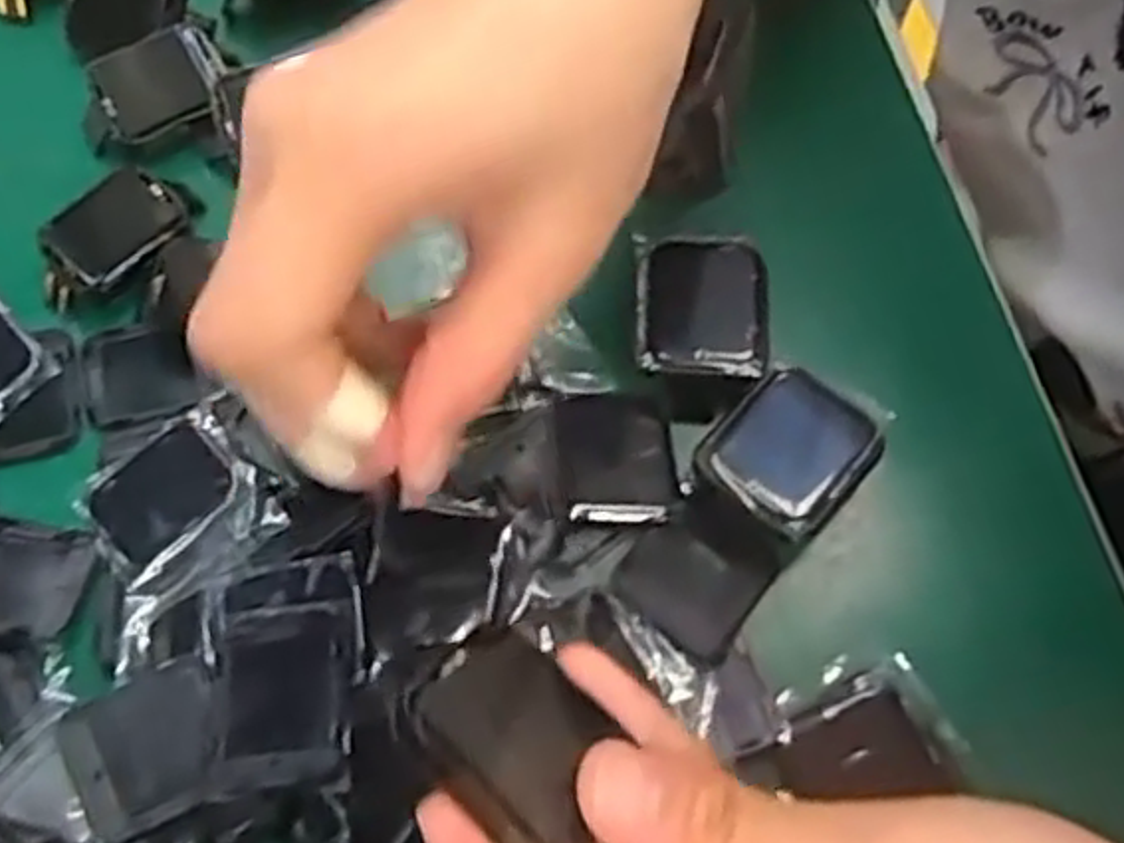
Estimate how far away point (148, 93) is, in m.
0.354
